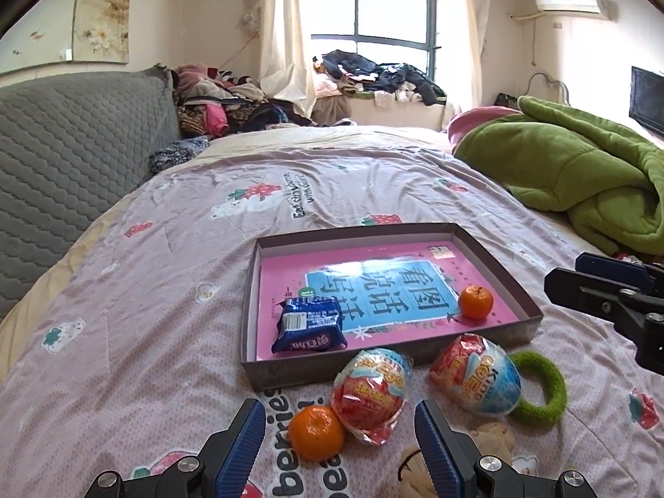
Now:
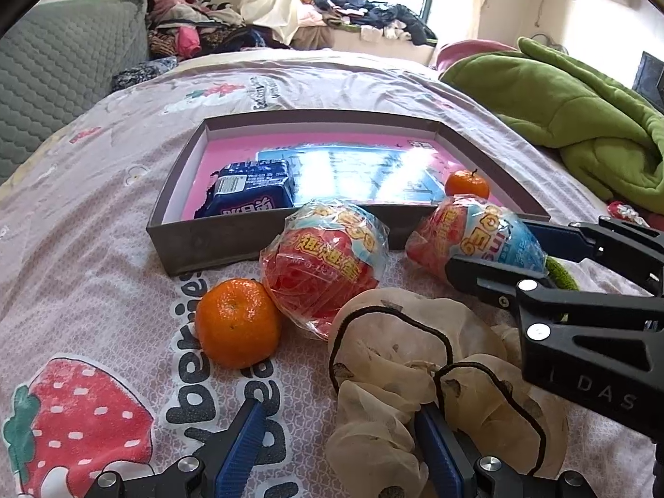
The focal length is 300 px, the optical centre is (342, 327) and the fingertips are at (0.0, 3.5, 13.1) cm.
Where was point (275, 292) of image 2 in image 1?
[341, 416]
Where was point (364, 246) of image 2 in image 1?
[396, 385]
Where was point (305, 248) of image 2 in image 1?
[360, 392]
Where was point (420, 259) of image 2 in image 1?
[437, 384]
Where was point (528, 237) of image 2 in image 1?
[508, 378]
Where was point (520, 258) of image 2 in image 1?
[500, 395]
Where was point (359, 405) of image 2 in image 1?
[407, 496]
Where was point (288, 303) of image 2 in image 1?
[350, 423]
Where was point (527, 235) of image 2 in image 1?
[507, 376]
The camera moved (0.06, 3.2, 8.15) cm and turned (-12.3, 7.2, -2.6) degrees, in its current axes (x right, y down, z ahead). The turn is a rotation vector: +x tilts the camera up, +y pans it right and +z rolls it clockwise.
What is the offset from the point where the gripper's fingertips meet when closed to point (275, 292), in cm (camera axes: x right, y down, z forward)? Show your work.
Match in image 1: (341, 416)
Lens distortion: too large to triangulate
Depth ≈ 12.4 cm
Right of the camera = (x - centre x) × depth / focal length = (275 - 342) × 12.4 / 300 = -2.8 cm
Down from the camera = (y - centre y) × depth / focal length = (292 - 327) × 12.4 / 300 = -1.4 cm
Offset = (right, down, depth) - fingertips = (-2.8, -1.4, 12.4) - (0.0, 3.5, 13.1) = (-2.8, -4.9, -0.7) cm
Between the fingers? no
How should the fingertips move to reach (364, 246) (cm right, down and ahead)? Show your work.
Match in image 1: (396, 385)
Lens distortion: too large to triangulate
Depth ≈ 12.5 cm
Right of the camera = (x - centre x) × depth / focal length = (364 - 342) × 12.5 / 300 = 0.9 cm
Down from the camera = (y - centre y) × depth / focal length = (246 - 327) × 12.5 / 300 = -3.4 cm
Offset = (right, down, depth) - fingertips = (0.9, -3.4, 12.5) - (0.0, 3.5, 13.1) = (0.9, -6.9, -0.6) cm
Between the fingers? no
